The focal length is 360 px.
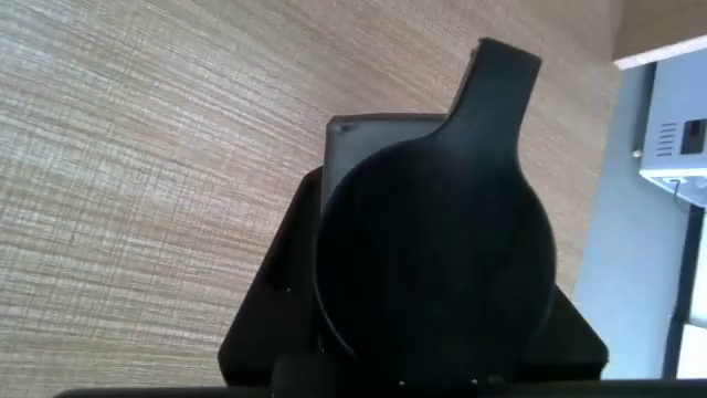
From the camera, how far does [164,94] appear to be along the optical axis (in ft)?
0.524

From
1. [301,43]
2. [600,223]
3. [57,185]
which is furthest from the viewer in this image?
[600,223]

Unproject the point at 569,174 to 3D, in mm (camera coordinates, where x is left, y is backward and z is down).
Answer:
(-173, -285, -17)

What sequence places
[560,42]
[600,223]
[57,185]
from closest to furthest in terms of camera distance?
[57,185] < [560,42] < [600,223]

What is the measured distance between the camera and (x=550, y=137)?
0.900 ft

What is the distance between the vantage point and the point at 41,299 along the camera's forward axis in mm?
142

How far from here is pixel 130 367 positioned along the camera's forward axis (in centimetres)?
15.5

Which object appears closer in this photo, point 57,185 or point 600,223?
point 57,185

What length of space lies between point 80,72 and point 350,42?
127 mm

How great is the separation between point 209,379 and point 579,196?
294mm

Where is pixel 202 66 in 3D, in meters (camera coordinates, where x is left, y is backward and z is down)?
(0.069, -0.166, -0.060)

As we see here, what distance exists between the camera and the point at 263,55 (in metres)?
0.178

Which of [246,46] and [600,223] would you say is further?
[600,223]

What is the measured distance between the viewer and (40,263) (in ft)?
0.464

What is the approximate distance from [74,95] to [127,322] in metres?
0.097

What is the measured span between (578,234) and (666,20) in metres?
0.190

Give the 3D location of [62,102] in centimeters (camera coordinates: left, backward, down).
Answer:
(11.7, -14.4, -3.8)

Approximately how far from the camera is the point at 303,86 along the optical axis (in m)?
0.187

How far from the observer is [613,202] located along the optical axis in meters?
1.693

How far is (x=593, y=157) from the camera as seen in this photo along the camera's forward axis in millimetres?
300

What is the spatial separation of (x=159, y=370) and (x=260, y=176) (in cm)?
9.9

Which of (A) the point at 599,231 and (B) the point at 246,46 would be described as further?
(A) the point at 599,231

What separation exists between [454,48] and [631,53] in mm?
187
